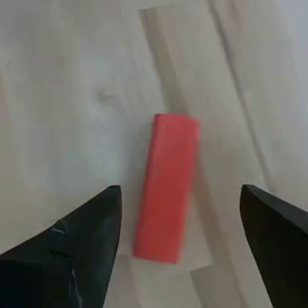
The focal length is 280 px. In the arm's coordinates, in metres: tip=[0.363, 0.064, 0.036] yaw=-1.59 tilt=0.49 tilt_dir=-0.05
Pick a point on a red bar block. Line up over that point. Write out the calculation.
Red bar block: pixel (167, 188)
Where the gripper would land: (180, 197)
Offset right in the picture ≈ -0.006 m
Offset up in the picture ≈ 0.005 m
Picture right, in the arm's axes = (cos(yaw), sin(yaw)) = (cos(-1.59), sin(-1.59)) = (-0.019, -1.000)
Picture up, in the arm's axes = (-sin(yaw), cos(yaw)) = (1.000, -0.019)
Move = offset right × picture right + offset up × picture up = -0.006 × (-0.019, -1.000) + 0.005 × (1.000, -0.019) = (0.005, 0.006) m
New position = tip + move = (0.363, 0.064) + (0.005, 0.006) = (0.368, 0.070) m
Distance to move = √(0.005² + 0.006²) = 0.008 m
Already lined up (within 0.02 m)? 0.008 < 0.02, so yes
